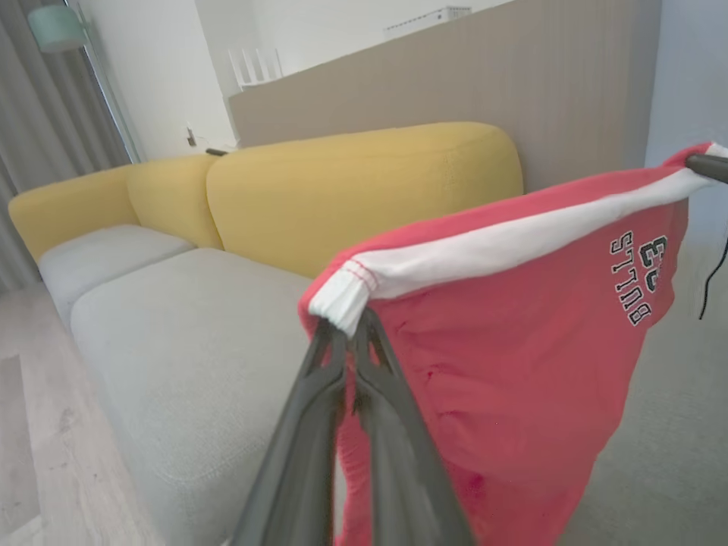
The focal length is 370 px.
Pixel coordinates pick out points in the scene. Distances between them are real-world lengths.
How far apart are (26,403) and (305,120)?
4.822 feet

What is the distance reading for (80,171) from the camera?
2746mm

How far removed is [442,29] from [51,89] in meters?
3.04

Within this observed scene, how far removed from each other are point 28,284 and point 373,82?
9.938ft

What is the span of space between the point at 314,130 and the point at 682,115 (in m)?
1.02

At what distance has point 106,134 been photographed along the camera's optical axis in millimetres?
2843

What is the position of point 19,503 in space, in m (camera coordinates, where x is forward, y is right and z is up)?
(0.863, -0.903, -0.605)

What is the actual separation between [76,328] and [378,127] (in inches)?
43.33

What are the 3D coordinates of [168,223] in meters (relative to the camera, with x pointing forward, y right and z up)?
(1.845, -0.990, 0.253)

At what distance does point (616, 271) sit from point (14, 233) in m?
3.54

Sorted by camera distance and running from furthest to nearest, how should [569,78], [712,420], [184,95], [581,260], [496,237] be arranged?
[184,95]
[569,78]
[712,420]
[581,260]
[496,237]

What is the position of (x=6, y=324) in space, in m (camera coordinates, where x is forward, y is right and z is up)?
(1.987, -2.075, -0.294)

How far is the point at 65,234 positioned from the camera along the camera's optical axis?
218.9 centimetres

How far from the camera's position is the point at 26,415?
3.933ft

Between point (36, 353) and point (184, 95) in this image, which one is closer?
point (36, 353)

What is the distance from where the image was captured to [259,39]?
1.68 m

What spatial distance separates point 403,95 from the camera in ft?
3.37

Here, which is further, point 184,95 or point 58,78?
point 58,78

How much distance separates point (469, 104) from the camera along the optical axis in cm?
91.1

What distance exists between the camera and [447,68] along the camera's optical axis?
0.92 metres

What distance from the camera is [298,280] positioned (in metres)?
1.01

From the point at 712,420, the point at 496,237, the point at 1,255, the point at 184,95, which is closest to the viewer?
the point at 496,237

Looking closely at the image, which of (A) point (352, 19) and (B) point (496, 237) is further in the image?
(A) point (352, 19)
